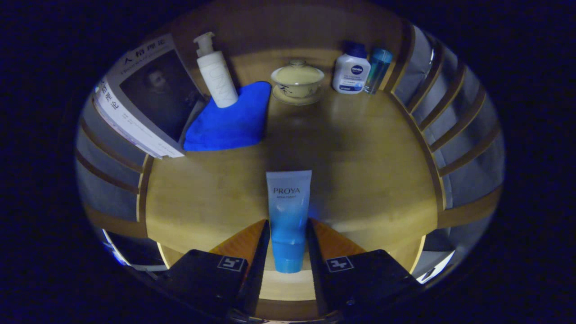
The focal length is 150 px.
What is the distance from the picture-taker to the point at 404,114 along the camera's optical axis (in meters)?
0.204

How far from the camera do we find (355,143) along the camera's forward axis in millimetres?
186

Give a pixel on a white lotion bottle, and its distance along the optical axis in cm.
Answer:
(352, 72), 18.1 cm

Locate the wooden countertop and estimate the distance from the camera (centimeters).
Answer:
(360, 171), 16.7 centimeters

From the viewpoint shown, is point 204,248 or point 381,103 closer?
point 204,248

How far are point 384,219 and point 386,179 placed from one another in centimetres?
5.9

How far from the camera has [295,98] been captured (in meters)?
0.207

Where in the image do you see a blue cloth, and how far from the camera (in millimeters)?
(229,119), 195 millimeters

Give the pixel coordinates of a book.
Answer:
(144, 99)

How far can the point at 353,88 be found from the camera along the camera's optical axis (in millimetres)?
216

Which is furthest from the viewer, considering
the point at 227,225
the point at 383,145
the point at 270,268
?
the point at 383,145

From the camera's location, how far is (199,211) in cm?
15.4

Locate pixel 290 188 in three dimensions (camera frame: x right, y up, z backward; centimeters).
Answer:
(-0.1, -2.3, -12.0)

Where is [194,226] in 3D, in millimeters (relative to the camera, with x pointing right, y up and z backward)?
(-133, -97, -144)

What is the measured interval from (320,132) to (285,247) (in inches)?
6.63

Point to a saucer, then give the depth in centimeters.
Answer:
(298, 101), 21.2 centimeters

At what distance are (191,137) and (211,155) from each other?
0.048 metres

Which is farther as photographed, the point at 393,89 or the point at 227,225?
the point at 393,89

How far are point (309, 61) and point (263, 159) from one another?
216 mm

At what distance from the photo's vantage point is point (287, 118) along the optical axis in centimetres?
21.0

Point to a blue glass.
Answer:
[378, 69]

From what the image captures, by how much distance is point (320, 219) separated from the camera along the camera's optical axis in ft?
0.481

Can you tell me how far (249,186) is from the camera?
0.547 ft
